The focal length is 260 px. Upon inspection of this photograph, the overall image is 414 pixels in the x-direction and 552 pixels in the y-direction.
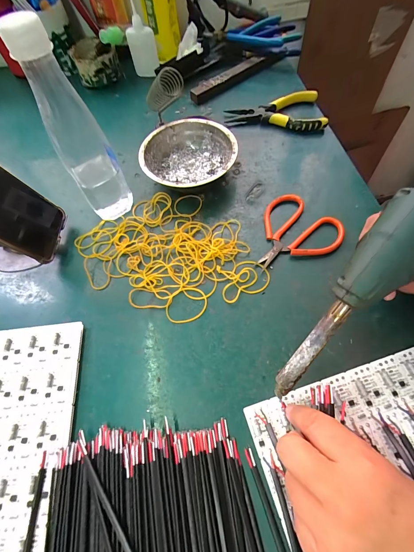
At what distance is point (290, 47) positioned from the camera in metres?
0.407

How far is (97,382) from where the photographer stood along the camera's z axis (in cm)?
25.7

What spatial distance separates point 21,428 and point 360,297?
0.303 m

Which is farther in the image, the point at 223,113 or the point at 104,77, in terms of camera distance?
the point at 104,77

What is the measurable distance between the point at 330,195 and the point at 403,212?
0.191 m

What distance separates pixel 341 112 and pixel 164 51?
494 mm

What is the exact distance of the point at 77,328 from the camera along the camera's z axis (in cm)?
27.7

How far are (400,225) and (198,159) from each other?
0.272 meters

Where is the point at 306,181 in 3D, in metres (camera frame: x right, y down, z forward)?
(0.136, -0.128, 0.356)

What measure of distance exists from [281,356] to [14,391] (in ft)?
0.846

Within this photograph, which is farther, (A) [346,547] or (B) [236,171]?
(B) [236,171]

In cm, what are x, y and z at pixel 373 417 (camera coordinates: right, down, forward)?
(14.5, 12.3, 22.7)

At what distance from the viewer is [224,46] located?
1.432 ft

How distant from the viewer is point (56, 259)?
12.79 inches

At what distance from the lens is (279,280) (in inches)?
11.61

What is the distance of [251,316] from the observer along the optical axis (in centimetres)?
27.9

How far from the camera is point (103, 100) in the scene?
459 mm

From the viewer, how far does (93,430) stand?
0.237 meters

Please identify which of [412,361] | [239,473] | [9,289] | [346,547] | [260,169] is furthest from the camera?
[260,169]

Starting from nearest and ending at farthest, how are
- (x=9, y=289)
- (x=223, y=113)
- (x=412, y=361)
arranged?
(x=412, y=361) → (x=9, y=289) → (x=223, y=113)

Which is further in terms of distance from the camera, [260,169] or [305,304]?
[260,169]

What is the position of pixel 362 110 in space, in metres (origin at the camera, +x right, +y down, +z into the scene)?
(0.407, -0.434, 0.684)

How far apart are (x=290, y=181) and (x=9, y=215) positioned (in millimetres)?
366
